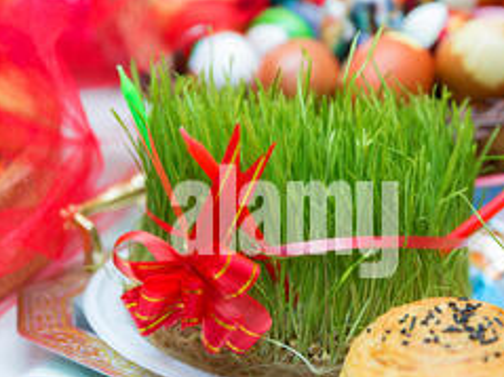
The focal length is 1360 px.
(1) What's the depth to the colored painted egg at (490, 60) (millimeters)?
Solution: That's 699mm.
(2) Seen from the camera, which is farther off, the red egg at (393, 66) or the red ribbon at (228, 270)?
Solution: The red egg sits farther back.
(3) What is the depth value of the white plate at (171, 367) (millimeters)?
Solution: 582mm or so.
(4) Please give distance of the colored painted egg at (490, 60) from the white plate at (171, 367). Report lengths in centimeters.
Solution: About 24.3cm apart.
